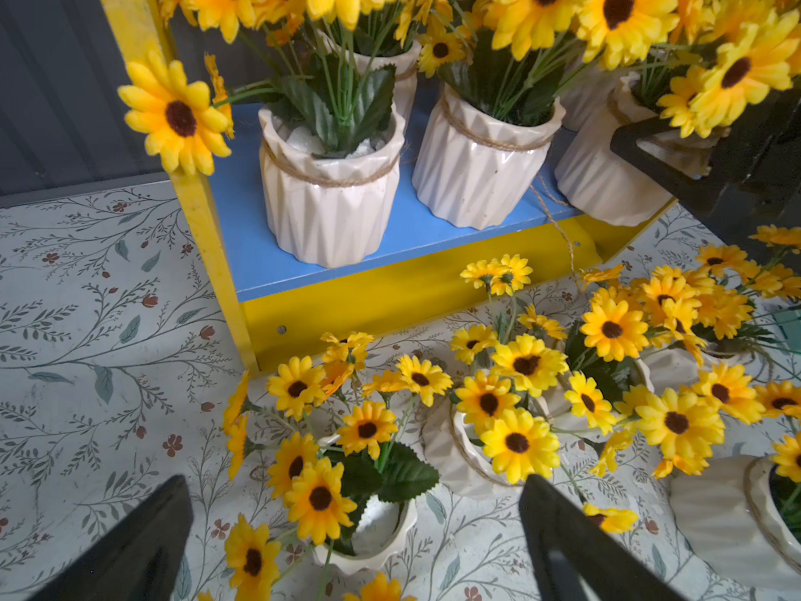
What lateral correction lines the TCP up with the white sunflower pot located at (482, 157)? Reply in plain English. The sideways correction needed to align the end effector with the white sunflower pot located at (482, 157) is 8.7 centimetres right.
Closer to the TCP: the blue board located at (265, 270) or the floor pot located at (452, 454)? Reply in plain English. Relative to the fingertips, the closer of the blue board and the floor pot located at (452, 454) is the blue board.
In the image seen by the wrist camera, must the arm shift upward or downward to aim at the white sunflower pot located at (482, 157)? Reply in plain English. To line up on the white sunflower pot located at (482, 157), the camera view shows the gripper should go up.
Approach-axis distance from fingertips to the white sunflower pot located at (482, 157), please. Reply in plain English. Measured along the approach axis, the fingertips are short of the white sunflower pot located at (482, 157) by 18.3 centimetres.
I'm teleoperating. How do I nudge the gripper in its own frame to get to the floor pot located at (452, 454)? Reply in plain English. The fingertips will meet the floor pot located at (452, 454) after a gripper-frame move of 7.9 centimetres right, 13.6 centimetres down and 12.6 centimetres forward.
